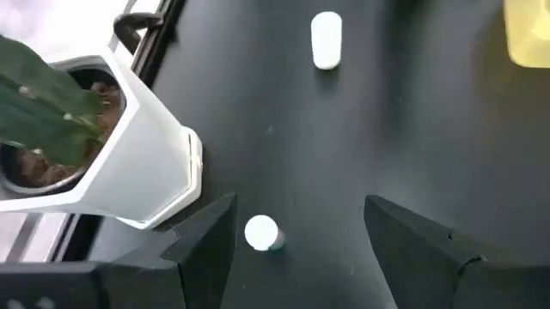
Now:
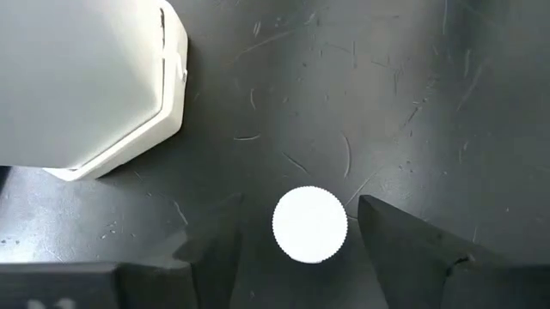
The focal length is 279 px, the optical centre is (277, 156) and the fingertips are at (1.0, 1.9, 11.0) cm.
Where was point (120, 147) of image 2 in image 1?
[168, 208]
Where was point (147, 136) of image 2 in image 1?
[182, 201]
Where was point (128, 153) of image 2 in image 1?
[172, 211]
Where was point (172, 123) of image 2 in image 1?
[196, 193]
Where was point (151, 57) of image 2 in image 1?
[185, 160]
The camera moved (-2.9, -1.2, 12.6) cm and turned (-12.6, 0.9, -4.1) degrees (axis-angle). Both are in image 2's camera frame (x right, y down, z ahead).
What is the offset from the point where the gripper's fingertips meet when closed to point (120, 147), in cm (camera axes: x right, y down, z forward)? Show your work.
In image 1: (168, 208)
Lens distortion: small
Without the rotation = (168, 208) rotated by (12.6, -0.9, 4.1) degrees = (163, 138)
Parallax in x = 163 - 120 = 43 px
Pixels from centre = 163 - 277 = -114 px
Depth = (focal length * move right - pixels from centre * move ahead) / parallax = (279 * (-2.9) - (-114) * 12.6) / 43 = (-809.1 - (-1436.4)) / 43 = 627.3 / 43 = 14.6 cm
Right of the camera = (x - centre x) * depth / focal length = (120 - 277) * 14.6 / 279 = -8.2 cm
Down from the camera = (y - centre y) * depth / focal length = (147 - 156) * 14.6 / 279 = -0.5 cm
From the fingertips = (right, down, depth) - fingertips = (-8.2, -0.5, 14.6) - (1.0, 1.9, 11.0) = (-9.2, -2.4, 3.6) cm
Would closing now pinch that exact spot? no
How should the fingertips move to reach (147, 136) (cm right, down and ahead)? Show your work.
In image 1: (182, 201)
Lens distortion: small
Without the rotation = (182, 201) rotated by (12.6, -0.9, 4.1) degrees = (177, 132)
Parallax in x = 177 - 147 = 30 px
Pixels from centre = 177 - 277 = -100 px
Depth = (focal length * move right - pixels from centre * move ahead) / parallax = (279 * (-2.9) - (-100) * 12.6) / 30 = (-809.1 - (-1260)) / 30 = 450.9 / 30 = 15.0 cm
Right of the camera = (x - centre x) * depth / focal length = (147 - 277) * 15.0 / 279 = -7.0 cm
Down from the camera = (y - centre y) * depth / focal length = (136 - 156) * 15.0 / 279 = -1.1 cm
From the fingertips = (right, down, depth) - fingertips = (-7.0, -1.1, 15.0) - (1.0, 1.9, 11.0) = (-8.0, -3.0, 4.0) cm
Would closing now pinch that exact spot? no
